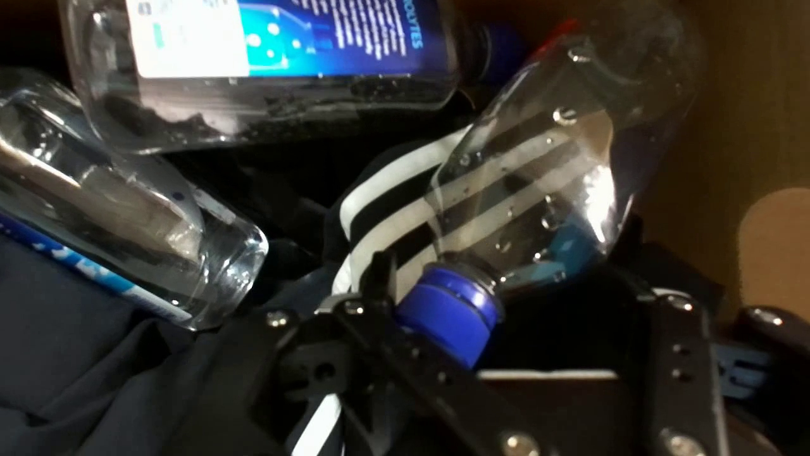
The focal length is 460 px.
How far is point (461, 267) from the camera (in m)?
0.145
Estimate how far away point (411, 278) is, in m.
0.173
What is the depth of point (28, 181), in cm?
18.3
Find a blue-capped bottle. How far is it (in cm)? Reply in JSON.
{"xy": [544, 175], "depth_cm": 14.8}
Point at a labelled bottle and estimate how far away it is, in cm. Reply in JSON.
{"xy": [105, 209], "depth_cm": 20.0}
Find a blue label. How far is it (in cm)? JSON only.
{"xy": [15, 228], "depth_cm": 18.3}
